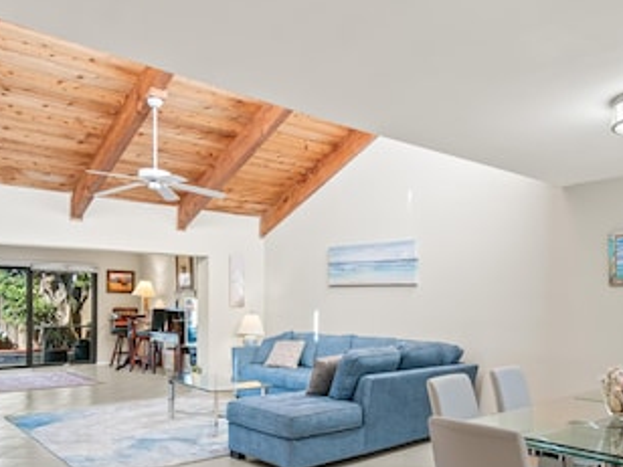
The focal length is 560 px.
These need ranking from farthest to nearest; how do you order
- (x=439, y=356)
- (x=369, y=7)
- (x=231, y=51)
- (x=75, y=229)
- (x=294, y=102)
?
(x=75, y=229) → (x=439, y=356) → (x=294, y=102) → (x=231, y=51) → (x=369, y=7)

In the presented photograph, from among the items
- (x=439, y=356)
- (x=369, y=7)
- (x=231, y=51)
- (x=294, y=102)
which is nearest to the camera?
(x=369, y=7)

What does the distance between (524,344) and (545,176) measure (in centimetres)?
158

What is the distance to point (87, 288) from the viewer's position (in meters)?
11.6

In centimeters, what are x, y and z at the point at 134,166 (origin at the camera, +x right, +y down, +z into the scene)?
(-210, -75, 721)

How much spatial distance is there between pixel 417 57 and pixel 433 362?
3.38m

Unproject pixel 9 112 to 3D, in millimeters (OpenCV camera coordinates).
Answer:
(-2853, -1105, 5868)

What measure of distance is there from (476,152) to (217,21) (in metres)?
2.19

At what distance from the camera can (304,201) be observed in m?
8.06

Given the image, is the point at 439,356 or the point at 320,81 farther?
the point at 439,356

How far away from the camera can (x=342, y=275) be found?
7.20 metres

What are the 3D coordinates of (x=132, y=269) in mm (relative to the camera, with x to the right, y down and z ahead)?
(-3680, 834, 12128)

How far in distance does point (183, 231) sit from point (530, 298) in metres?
5.02

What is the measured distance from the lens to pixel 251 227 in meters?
8.74

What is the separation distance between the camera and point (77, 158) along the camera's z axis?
22.3 feet

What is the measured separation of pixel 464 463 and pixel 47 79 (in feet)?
16.8

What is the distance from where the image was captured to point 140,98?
560 cm

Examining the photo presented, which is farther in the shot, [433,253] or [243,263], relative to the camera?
[243,263]

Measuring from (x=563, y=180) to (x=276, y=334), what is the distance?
4.83 metres

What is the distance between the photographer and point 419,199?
6.33m

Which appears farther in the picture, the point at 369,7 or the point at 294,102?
the point at 294,102

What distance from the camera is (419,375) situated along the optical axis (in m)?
4.76

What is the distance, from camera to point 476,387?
17.8 feet
